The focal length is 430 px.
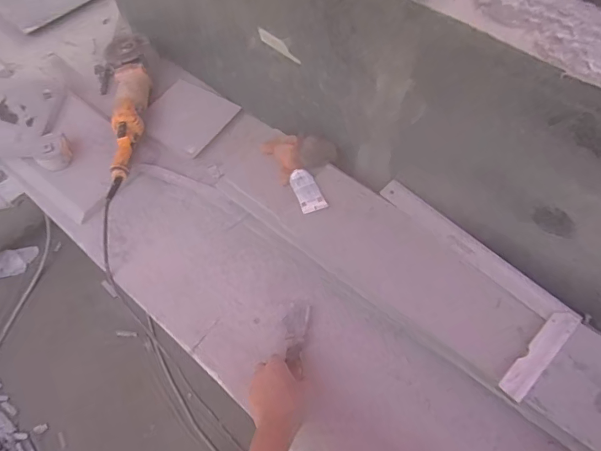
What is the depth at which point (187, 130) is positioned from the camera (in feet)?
3.127

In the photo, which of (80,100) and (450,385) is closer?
(450,385)

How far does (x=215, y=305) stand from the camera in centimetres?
76.2

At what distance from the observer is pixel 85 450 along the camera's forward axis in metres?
1.350

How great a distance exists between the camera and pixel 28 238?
5.416 ft

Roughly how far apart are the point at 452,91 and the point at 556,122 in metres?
0.129

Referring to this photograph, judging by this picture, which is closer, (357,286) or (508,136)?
(508,136)

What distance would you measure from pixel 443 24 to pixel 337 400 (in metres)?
0.553

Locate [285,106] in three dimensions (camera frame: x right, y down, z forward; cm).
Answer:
(-2.9, -23.7, 85.1)

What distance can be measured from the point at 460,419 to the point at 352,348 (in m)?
0.194

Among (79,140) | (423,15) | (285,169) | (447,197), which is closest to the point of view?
(423,15)

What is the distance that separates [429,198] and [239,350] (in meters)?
0.411

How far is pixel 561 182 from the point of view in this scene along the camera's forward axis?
1.747ft

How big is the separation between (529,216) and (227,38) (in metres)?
0.620

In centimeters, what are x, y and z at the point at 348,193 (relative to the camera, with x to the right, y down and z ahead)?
(8.5, -5.6, 76.5)

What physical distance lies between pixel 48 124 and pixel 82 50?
258 mm

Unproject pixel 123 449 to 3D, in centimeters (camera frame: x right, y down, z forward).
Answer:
(-55.0, 69.7, 133.7)

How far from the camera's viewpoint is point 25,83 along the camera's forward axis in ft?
3.338

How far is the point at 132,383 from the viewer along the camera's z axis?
4.656 ft

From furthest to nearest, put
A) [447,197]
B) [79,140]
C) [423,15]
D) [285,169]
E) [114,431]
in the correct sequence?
[114,431], [79,140], [285,169], [447,197], [423,15]

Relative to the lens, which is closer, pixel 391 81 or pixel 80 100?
pixel 391 81

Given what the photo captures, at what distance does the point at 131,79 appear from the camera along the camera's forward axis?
95.1cm

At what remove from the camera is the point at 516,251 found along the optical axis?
68.0cm
